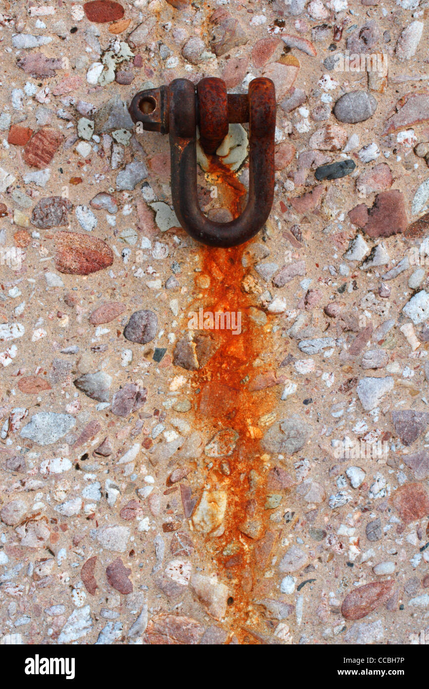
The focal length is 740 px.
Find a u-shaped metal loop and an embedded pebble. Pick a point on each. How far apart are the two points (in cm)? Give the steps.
U-shaped metal loop: pixel (188, 162), depth ≈ 42.4 cm
Embedded pebble: pixel (355, 107), depth ≈ 45.8 cm
Gap across the image ≈ 11.0 cm
Depth gap = 45.8 - 42.4 = 3.4 cm
Total distance = √(gap across the image² + depth gap²) = √(11.0² + 3.4²) = 11.5 cm
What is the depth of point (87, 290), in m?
0.46
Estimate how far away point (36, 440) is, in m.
0.46
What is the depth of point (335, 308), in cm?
47.2
